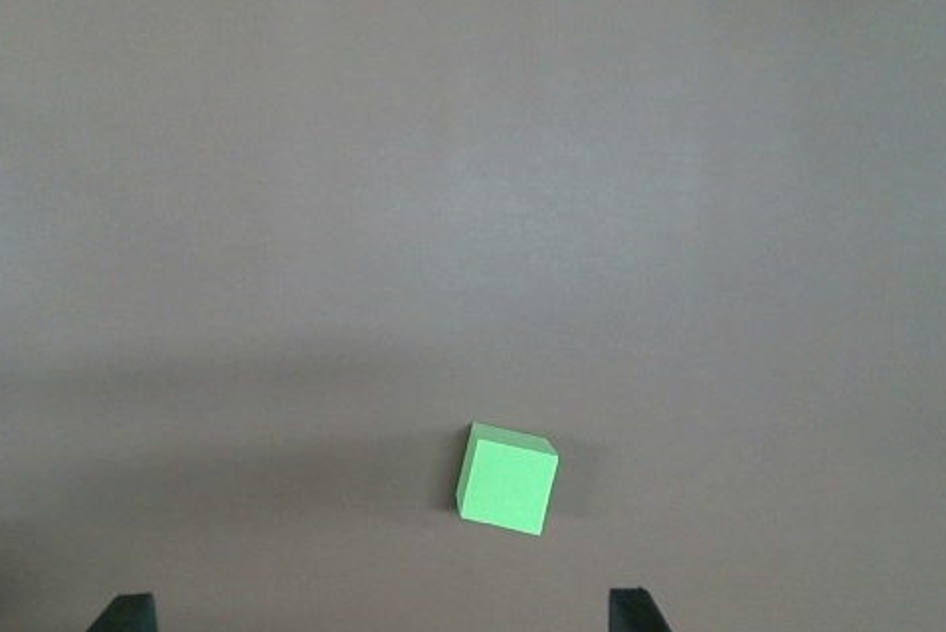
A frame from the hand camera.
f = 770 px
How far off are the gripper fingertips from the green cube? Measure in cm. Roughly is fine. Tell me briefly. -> 39 centimeters, roughly.
